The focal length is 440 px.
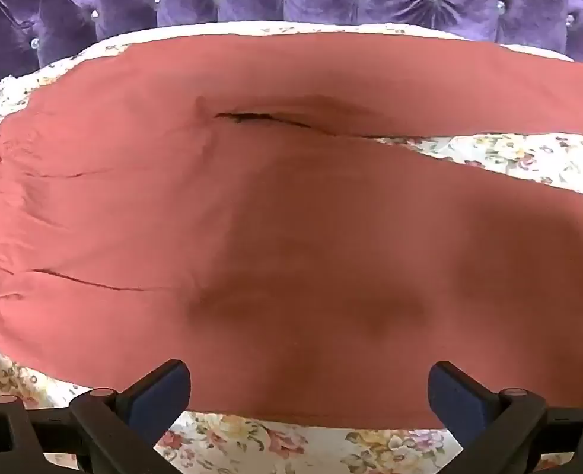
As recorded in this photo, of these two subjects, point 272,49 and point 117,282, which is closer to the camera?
point 117,282

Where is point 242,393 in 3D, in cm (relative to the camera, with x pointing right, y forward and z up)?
(-2.8, 23.1, -8.5)

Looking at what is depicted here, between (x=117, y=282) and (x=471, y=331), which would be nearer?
(x=471, y=331)

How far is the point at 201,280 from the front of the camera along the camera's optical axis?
0.268 metres

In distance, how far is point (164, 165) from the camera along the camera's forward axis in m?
0.331

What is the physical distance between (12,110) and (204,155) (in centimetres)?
35.8

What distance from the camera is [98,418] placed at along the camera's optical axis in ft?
0.270

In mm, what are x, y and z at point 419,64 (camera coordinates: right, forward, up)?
(136, 439, 188)

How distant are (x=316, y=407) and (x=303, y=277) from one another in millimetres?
79

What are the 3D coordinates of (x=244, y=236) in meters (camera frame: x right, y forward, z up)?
(-0.030, 0.283, 0.001)

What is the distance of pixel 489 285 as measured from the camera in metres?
0.254

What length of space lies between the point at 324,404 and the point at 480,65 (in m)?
0.407

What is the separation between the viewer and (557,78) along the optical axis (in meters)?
0.426

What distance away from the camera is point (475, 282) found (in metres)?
0.256

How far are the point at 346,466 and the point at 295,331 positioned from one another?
8.1 cm

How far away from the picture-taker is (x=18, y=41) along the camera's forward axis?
1.800 feet

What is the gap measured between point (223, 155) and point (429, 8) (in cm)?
36.5

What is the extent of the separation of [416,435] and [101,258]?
0.229 meters

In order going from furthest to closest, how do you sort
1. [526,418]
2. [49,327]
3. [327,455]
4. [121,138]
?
[121,138] → [49,327] → [327,455] → [526,418]

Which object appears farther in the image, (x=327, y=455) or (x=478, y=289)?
(x=478, y=289)

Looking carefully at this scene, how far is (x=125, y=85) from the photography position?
427 millimetres

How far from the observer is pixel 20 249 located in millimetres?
292

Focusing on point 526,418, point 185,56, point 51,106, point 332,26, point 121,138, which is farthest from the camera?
point 332,26
